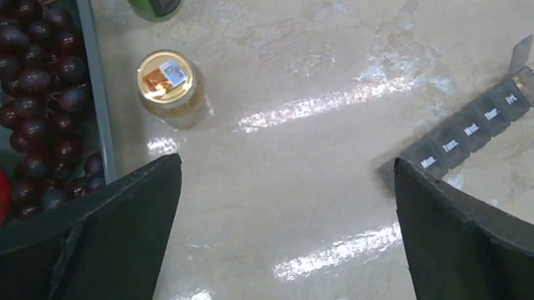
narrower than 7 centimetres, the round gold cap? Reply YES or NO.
YES
